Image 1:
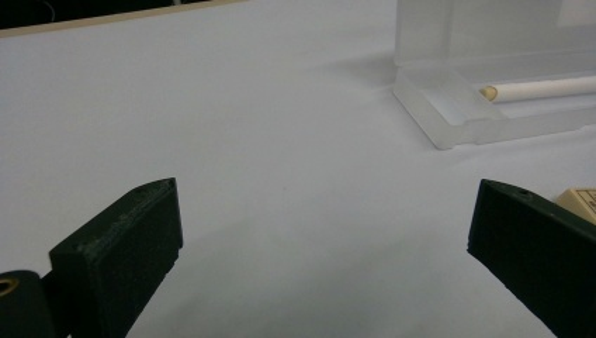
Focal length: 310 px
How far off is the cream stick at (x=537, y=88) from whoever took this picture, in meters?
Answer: Roughly 0.230 meters
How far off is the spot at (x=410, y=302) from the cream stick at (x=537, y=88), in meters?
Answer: Roughly 0.204 meters
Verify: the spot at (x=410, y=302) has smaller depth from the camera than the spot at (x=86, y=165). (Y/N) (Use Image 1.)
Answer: Y
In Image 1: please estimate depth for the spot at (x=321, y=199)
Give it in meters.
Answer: Roughly 0.169 meters
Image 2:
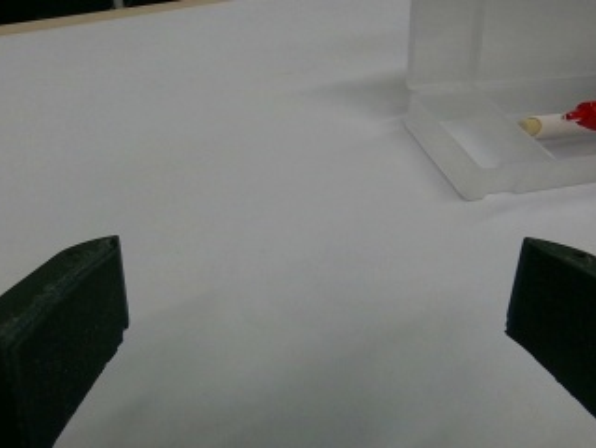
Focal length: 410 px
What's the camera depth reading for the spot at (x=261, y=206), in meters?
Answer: Roughly 0.192 meters
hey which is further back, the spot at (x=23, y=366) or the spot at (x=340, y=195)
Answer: The spot at (x=340, y=195)
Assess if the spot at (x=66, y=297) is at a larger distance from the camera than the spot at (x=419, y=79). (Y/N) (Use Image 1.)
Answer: N
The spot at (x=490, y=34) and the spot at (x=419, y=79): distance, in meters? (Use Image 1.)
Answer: Roughly 0.068 meters
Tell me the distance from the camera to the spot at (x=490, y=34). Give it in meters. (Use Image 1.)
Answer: Roughly 0.239 meters
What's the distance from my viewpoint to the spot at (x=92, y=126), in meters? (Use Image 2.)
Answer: Roughly 0.231 meters
